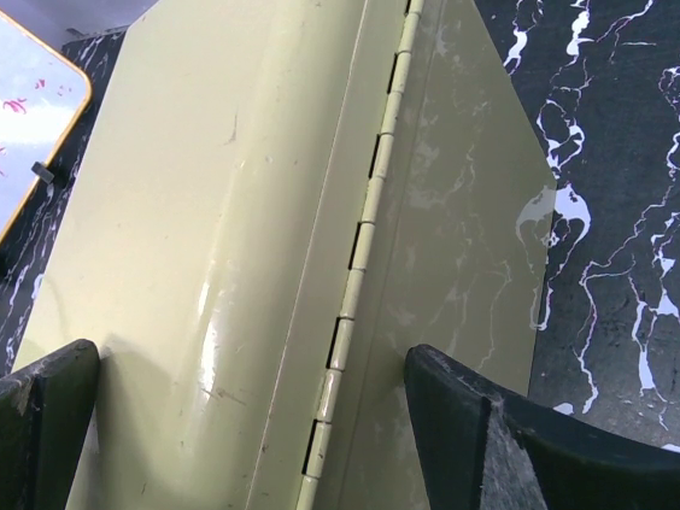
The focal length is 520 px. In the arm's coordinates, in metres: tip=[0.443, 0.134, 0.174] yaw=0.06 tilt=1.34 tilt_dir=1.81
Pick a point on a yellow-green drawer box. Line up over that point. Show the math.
Yellow-green drawer box: pixel (227, 239)
Spot straight below the gripper: (251, 353)
Gap right in the image ≈ 0.022 m (as if seen from straight overhead; perspective puts the point's pixel left of the landing spot)
Gap up in the image ≈ 0.015 m
Image right, in the arm's axes = (cos(yaw), sin(yaw)) = (cos(0.06), sin(0.06)) = (0.998, 0.060)
Image up, in the arm's axes = (-sin(yaw), cos(yaw)) = (-0.060, 0.998)
Move = gap right * image right + gap up * image up = 0.022 * (0.998, 0.060) + 0.015 * (-0.060, 0.998) = (0.021, 0.016) m
New position = tip + move = (0.443, 0.134) + (0.021, 0.016) = (0.464, 0.150) m
Distance to move = sqrt(0.021^2 + 0.016^2) = 0.026 m
Lined up already (within 0.02 m)? 0.026 >= 0.02, so no
